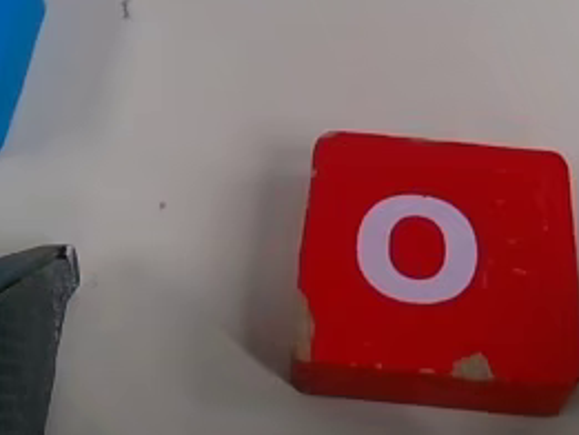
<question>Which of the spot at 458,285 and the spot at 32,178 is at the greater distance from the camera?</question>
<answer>spot at 32,178</answer>
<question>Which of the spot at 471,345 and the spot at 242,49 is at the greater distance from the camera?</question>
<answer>spot at 242,49</answer>
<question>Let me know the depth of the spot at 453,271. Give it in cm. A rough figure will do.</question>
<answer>10</answer>
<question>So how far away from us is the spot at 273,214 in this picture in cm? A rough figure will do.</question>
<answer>12</answer>
